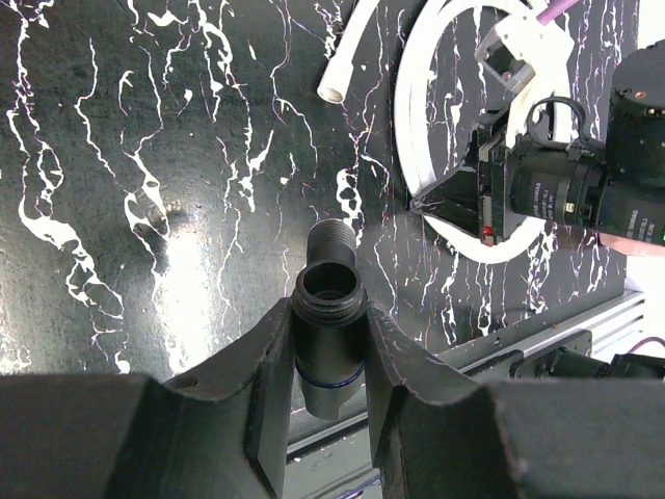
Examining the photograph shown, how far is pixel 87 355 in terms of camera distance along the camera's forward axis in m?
0.26

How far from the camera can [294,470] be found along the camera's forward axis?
0.35 meters

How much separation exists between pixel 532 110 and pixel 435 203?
114 millimetres

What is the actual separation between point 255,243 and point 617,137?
0.24m

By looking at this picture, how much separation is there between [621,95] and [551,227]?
0.38 m

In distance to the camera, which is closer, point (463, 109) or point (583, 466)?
point (583, 466)

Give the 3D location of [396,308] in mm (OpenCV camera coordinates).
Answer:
(62, 54, 401)

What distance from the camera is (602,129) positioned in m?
0.59

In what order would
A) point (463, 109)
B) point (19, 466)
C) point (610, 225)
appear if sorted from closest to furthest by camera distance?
1. point (19, 466)
2. point (610, 225)
3. point (463, 109)

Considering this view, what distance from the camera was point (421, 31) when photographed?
1.217 feet

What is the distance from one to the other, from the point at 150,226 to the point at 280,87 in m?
0.14

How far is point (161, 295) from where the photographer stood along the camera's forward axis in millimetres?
279

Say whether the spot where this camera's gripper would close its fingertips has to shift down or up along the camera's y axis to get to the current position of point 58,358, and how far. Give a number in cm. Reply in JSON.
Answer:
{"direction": "down", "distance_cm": 4.6}

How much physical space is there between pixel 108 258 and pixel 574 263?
59.2 cm

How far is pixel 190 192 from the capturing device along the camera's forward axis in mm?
282

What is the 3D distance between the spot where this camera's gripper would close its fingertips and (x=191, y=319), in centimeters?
17.7

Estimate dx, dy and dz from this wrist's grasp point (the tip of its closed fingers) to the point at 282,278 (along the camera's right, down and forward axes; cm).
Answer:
(-4.0, 0.1, 17.9)

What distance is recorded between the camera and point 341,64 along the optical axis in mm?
332

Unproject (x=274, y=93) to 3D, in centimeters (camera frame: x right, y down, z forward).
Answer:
(-4.5, -12.2, 30.8)

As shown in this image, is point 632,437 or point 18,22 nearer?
point 632,437

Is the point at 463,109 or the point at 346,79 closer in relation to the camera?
the point at 346,79

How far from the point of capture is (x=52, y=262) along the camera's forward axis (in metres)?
0.24

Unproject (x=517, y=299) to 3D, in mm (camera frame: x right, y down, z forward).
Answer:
(235, 60, 516)

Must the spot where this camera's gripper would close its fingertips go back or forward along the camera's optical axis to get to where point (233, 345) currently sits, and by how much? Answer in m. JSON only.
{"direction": "back", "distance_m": 0.052}

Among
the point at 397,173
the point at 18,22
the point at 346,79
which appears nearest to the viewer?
the point at 18,22

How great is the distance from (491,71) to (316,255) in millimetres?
195

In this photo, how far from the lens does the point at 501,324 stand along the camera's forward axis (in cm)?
50.2
